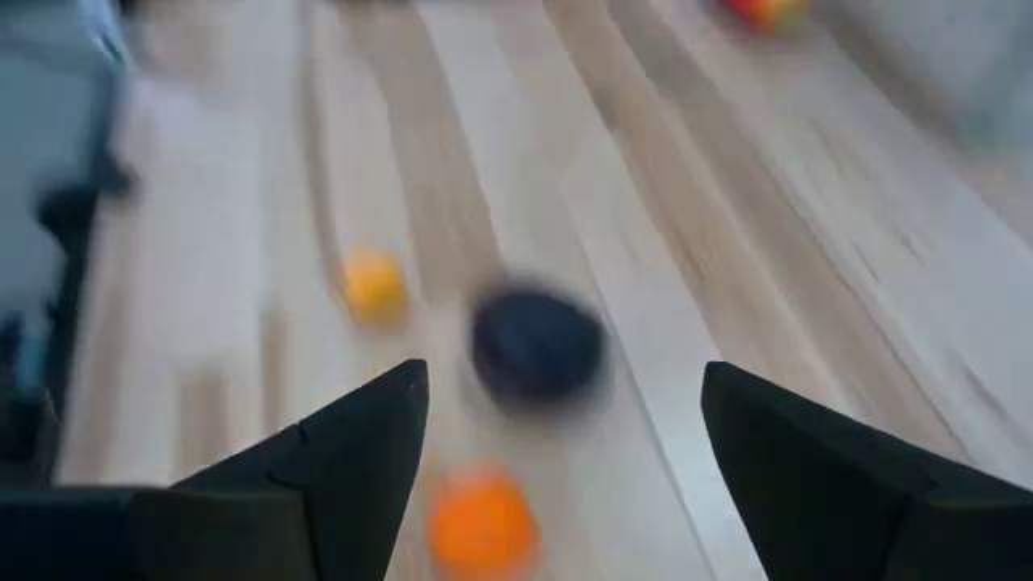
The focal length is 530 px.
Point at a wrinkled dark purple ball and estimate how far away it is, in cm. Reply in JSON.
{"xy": [536, 338], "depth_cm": 20.0}
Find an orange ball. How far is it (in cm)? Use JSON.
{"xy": [481, 526], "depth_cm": 19.2}
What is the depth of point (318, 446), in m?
0.068
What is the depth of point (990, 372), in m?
0.238
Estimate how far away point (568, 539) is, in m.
0.214
